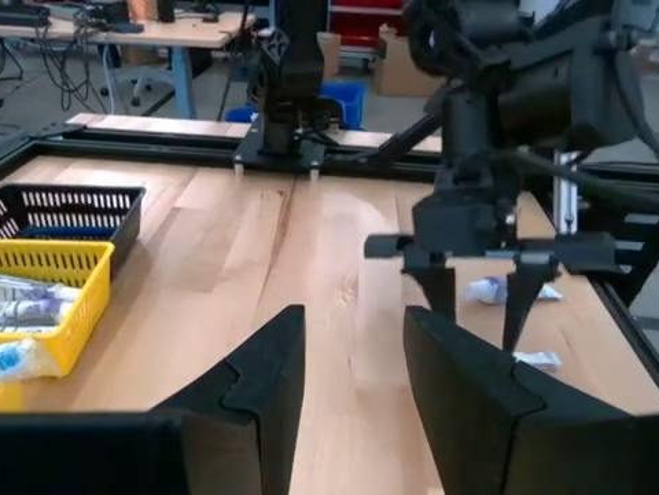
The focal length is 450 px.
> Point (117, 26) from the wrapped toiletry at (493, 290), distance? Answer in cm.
197.1 centimetres
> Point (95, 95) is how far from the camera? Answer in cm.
333.0 centimetres
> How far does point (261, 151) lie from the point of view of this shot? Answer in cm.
63.7 centimetres
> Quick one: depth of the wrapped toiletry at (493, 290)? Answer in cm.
42.2 centimetres
